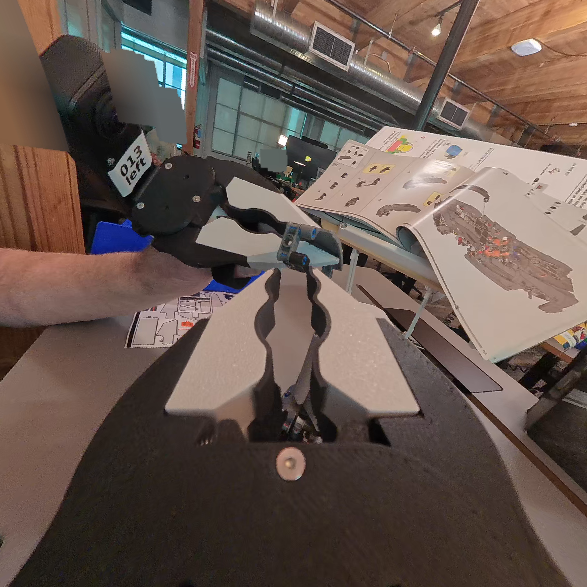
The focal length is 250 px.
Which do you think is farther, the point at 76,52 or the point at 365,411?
the point at 76,52

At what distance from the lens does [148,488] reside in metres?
0.05

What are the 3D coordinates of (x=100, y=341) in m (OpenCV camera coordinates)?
(-0.234, 0.058, 0.299)

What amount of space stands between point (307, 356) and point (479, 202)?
1.071 ft

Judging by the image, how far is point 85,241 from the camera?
2.793ft

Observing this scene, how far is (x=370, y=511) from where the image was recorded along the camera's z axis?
0.142 feet

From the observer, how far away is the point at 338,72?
4018 mm

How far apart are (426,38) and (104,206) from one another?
5.45m

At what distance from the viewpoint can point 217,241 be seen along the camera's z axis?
176mm

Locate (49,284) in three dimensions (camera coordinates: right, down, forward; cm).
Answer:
(-26.8, -1.0, 27.1)

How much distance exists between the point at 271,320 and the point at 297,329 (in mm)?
331

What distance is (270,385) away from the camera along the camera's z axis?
2.92 inches

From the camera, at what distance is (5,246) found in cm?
48.5

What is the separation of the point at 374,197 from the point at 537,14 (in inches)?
185.39

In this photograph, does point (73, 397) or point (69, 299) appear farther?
point (69, 299)

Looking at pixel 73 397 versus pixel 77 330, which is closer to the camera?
pixel 73 397

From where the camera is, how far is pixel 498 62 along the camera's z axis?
3.84m
